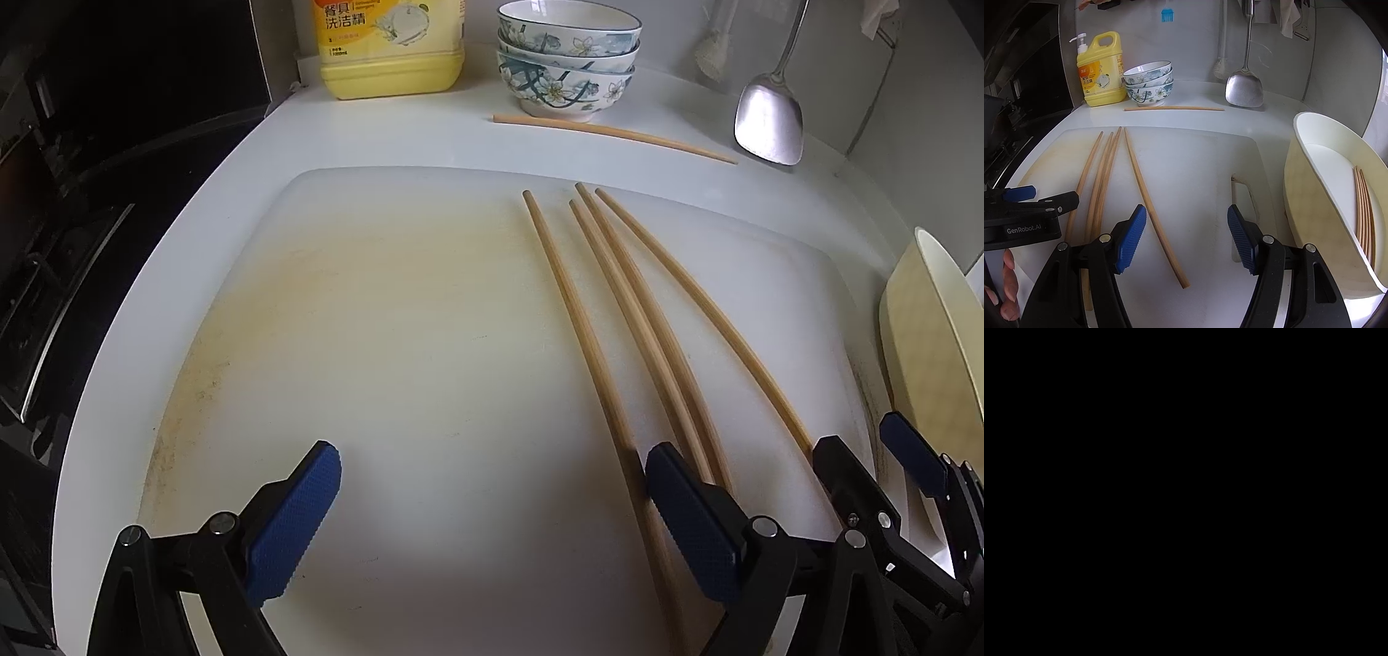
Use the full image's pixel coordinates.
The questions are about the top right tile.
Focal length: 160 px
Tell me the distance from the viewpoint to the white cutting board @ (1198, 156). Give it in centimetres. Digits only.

19.7

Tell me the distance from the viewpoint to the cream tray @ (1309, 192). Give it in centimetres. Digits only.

9.1

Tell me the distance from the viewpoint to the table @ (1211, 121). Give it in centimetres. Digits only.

29.1

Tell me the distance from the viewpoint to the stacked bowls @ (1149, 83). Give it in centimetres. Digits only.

28.3

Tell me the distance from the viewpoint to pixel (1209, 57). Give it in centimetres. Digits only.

33.8

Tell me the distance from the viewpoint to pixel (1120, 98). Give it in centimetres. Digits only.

38.6

